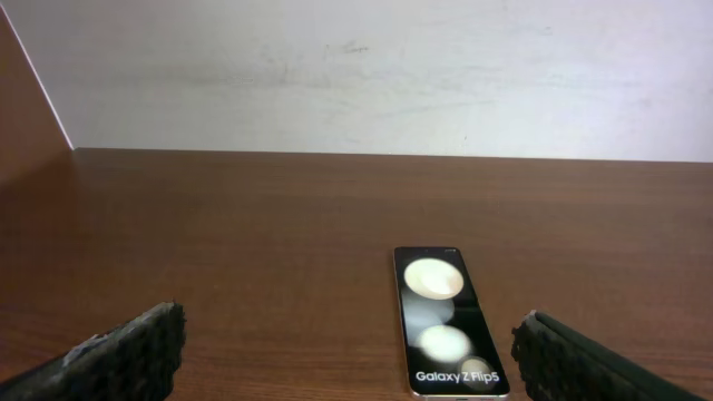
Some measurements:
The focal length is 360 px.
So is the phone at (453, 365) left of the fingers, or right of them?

right

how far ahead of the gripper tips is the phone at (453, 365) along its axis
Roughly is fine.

4 in

